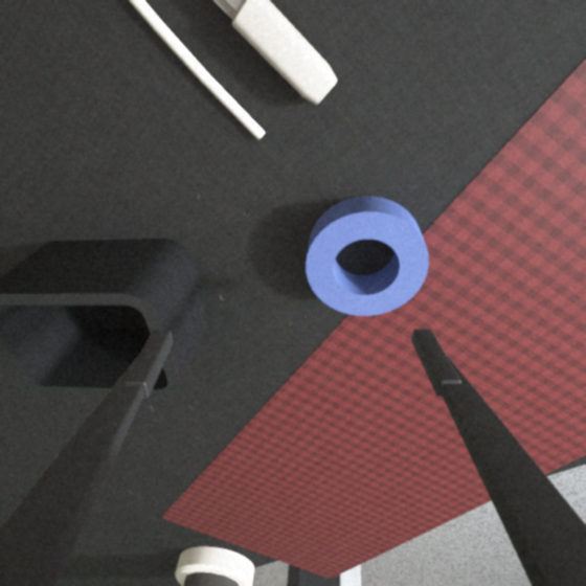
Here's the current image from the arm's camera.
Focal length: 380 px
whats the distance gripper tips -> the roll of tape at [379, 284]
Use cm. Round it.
6 centimeters from the fingertips.

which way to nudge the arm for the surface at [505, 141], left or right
Right, judging by the image.

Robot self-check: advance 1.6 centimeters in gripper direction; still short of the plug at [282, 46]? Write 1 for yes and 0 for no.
1

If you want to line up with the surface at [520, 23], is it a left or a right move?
Right, I think.

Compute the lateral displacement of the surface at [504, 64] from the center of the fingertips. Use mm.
Roughly 84 millimeters to the right.

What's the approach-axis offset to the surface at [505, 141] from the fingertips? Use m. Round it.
0.05 meters in the pointing direction.

